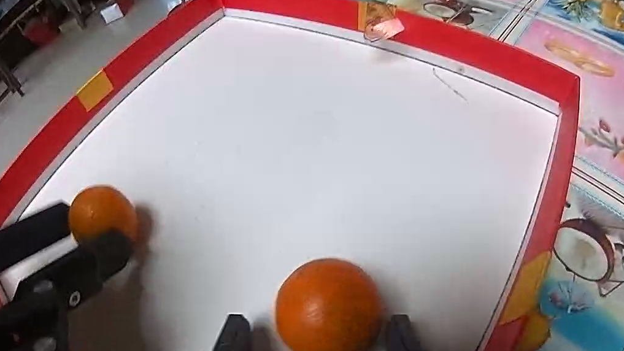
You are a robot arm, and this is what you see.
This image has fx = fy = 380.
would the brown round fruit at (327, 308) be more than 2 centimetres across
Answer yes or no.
yes
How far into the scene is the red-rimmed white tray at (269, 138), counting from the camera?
The camera is 18.3 centimetres from the red-rimmed white tray at (269, 138).
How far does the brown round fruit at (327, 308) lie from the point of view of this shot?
Looks like 10.6 centimetres.
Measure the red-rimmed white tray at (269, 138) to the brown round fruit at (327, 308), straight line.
Straight line: 10.6 centimetres.
